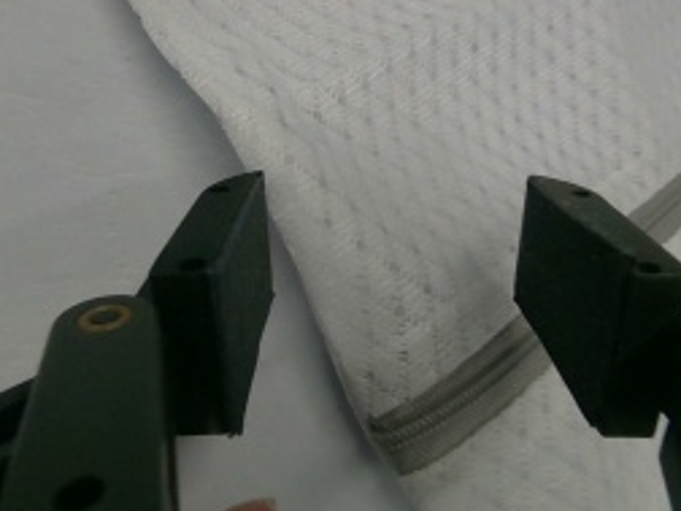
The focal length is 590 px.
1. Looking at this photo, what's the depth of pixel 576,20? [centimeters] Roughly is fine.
16 centimeters
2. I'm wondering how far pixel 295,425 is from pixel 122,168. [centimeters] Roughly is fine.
6 centimeters
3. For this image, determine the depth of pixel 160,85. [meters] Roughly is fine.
0.11 meters
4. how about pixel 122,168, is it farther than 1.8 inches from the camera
yep
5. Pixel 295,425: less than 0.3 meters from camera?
yep
